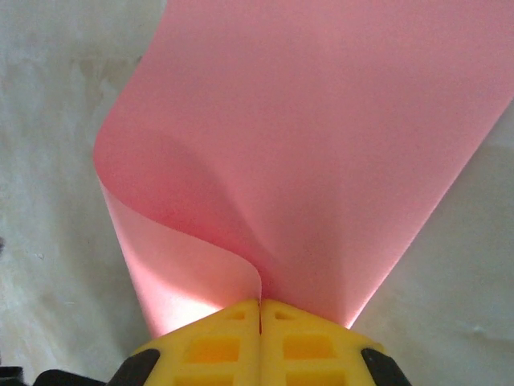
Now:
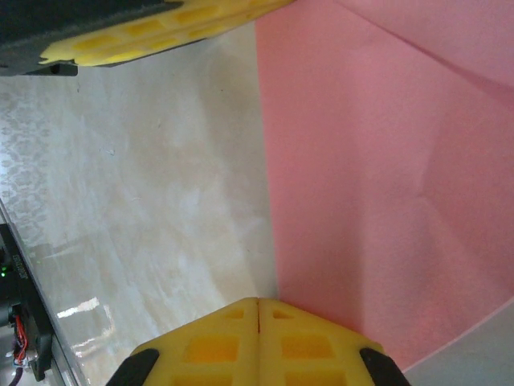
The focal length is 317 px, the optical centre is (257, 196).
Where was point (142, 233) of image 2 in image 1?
[79, 335]
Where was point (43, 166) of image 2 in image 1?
out of view
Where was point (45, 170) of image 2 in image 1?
out of view
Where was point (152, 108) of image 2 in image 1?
[81, 225]
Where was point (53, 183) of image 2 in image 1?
out of view
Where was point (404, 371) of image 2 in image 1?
on the gripper
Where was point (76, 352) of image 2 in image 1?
out of view
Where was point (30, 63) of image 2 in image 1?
out of view
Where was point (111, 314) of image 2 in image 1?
out of view
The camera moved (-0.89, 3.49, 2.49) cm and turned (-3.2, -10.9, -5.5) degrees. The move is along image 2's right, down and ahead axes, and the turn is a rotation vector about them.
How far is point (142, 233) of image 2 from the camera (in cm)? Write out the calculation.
Same point in image 1: (79, 335)
Lens distortion: small
With the camera's turn undone = (79, 335) rotated by (3.2, 10.9, 5.5) degrees = (144, 291)
Parallax in y = 291 − 233 = 58 px
Pixels from centre = 291 − 196 = 95 px
Depth = (focal length × move down − pixels from centre × move ahead) / parallax = (317 × 3.49 − 95 × 2.49) / 58 = (1106.33 − 236.55) / 58 = 869.78 / 58 = 15.0 cm
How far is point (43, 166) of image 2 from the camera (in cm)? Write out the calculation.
Same point in image 1: out of view, so can't triangulate
Estimated depth ≈ 25.4 cm
